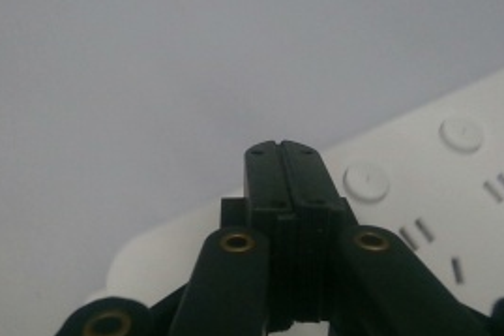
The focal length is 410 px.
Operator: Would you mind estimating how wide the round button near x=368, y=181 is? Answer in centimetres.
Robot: It's about 1.4 centimetres across.
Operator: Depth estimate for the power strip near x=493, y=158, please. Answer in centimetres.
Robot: Maybe 13.5 centimetres.
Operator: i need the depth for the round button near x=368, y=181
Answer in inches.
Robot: About 5.1 inches.
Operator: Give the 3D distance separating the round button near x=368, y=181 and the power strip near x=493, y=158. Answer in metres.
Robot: Around 0.046 metres, point to point.
